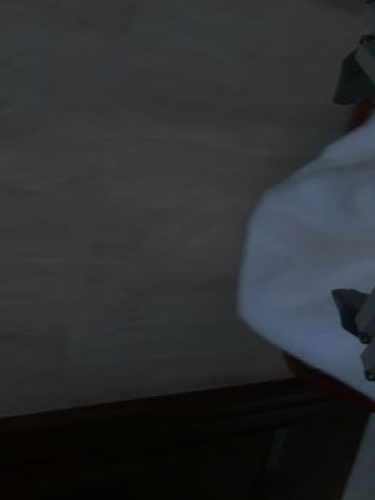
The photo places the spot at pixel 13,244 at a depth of thirty-seven centimetres.
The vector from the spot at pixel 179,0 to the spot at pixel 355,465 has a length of ninety-two centimetres.
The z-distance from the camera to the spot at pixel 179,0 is thirty-five centimetres.
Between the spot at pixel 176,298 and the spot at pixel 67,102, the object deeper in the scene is the spot at pixel 176,298.
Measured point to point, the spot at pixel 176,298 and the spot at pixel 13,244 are fifteen centimetres apart.
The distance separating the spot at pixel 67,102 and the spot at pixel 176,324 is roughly twenty-six centimetres.
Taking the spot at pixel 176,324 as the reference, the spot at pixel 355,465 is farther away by forty centimetres.
